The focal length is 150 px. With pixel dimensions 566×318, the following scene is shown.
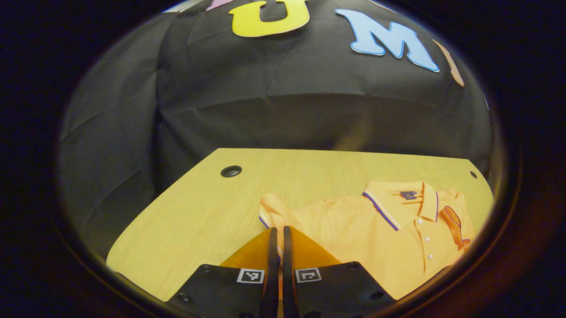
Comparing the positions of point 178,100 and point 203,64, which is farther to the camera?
point 178,100

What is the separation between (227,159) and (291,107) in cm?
25.4

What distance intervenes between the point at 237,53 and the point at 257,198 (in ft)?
1.680

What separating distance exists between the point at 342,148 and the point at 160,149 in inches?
35.61

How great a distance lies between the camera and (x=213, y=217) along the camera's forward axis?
0.202m

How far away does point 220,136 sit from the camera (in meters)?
0.538

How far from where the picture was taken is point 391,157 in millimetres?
351

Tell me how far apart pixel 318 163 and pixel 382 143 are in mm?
236

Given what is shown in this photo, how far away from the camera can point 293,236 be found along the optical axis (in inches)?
4.45

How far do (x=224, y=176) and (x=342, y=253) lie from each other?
0.286m

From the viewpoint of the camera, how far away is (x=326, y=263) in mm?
70

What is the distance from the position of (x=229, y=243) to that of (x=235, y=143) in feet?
1.431

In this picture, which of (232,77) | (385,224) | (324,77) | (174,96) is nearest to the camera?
(385,224)

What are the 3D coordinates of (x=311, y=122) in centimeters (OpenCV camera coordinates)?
(8.4, -12.5, 42.6)

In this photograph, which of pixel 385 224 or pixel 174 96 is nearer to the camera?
pixel 385 224

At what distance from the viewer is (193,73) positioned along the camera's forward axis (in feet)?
1.422

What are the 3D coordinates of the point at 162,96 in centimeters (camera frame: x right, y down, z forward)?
(-63.2, -38.7, 52.5)

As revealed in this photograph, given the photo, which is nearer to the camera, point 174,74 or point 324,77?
point 324,77

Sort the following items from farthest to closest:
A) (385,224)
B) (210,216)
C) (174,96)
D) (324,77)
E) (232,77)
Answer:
(174,96)
(232,77)
(324,77)
(210,216)
(385,224)

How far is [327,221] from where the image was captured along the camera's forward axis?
0.606ft

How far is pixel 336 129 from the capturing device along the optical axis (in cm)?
41.3

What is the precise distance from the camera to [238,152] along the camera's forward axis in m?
0.442

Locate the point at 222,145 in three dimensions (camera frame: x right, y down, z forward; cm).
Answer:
(-24.0, -6.4, 55.3)
